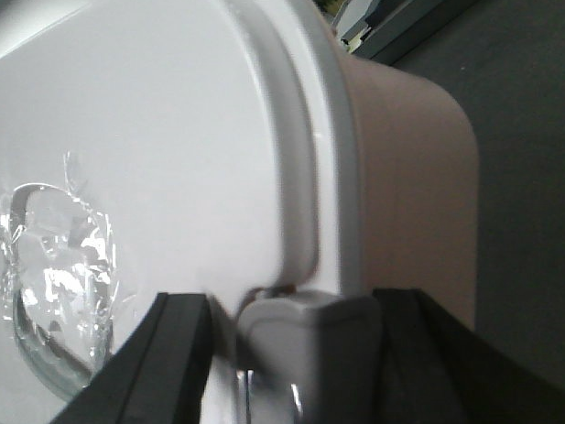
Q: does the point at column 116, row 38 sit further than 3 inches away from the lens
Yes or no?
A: yes
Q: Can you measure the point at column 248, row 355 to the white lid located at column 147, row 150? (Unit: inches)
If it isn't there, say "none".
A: ~2.2 inches
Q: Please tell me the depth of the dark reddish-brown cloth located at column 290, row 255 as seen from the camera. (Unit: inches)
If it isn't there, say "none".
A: none
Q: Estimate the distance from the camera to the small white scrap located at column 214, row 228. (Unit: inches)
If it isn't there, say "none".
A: none
